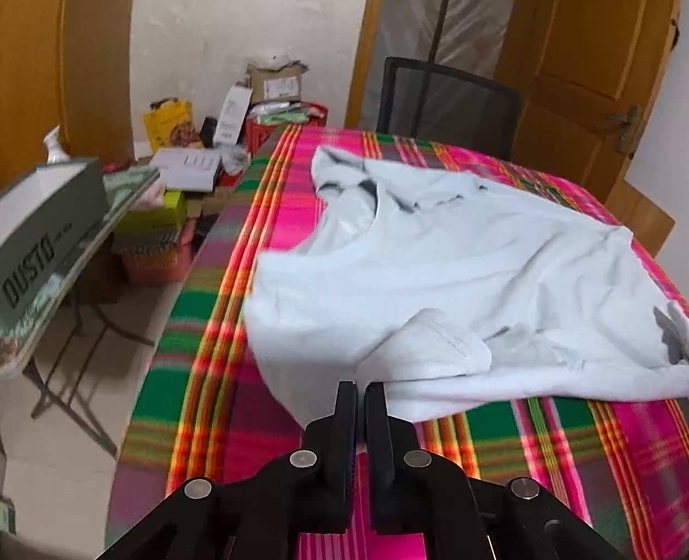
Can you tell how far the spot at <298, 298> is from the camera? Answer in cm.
Close to 24.1 centimeters.
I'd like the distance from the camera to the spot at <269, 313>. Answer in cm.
Its depth is about 22.7 centimeters.
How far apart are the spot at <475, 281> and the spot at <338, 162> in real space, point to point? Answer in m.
Estimated: 0.243 meters.
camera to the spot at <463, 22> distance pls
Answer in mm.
Estimated at 1327 millimeters.
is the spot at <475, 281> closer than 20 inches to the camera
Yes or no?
Yes
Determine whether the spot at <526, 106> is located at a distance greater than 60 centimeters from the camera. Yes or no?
Yes
